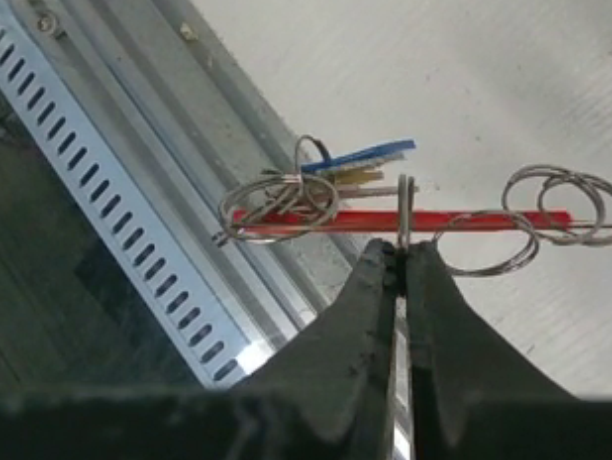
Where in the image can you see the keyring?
[448, 215]

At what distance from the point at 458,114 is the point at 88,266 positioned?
0.864 m

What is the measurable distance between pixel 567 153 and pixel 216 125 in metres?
0.177

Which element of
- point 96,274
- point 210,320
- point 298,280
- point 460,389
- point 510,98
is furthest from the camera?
point 96,274

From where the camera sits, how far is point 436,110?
34.3 centimetres

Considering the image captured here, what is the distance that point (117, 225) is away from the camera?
0.436m

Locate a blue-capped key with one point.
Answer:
(369, 153)

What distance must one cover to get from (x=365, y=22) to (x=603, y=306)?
0.167m

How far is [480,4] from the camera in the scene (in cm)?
32.8

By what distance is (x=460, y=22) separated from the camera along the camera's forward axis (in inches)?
13.13

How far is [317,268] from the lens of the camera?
0.384 m

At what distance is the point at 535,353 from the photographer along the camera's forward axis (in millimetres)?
337

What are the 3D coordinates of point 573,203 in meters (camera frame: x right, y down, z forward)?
(0.115, -0.011, 0.321)

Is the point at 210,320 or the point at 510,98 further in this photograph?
the point at 210,320

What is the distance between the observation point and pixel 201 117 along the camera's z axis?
0.403m

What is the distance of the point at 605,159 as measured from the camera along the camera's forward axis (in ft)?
1.026

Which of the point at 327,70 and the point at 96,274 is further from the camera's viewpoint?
the point at 96,274

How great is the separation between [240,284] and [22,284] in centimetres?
86.1

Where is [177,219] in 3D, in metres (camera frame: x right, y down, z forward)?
(-0.066, -0.007, 0.418)
